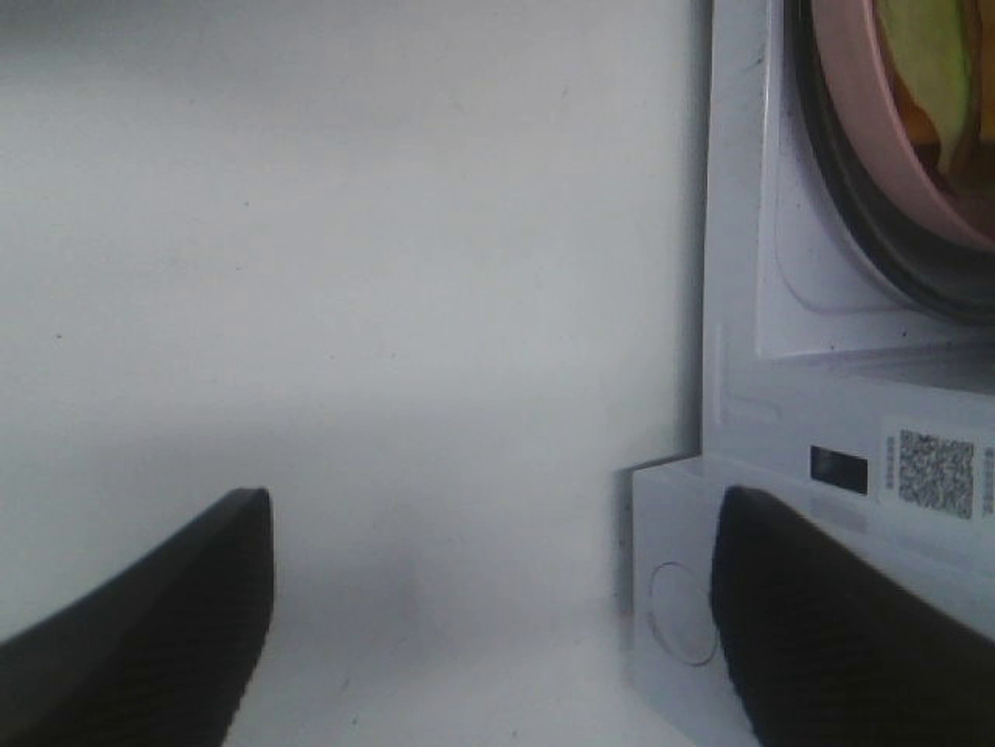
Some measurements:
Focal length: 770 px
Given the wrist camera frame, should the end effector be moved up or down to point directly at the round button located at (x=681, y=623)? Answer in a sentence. Move the hand down.
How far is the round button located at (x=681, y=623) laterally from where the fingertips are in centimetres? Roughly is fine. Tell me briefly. 7 centimetres right, roughly.
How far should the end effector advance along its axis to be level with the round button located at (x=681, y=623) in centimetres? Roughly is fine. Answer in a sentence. It's 13 centimetres.
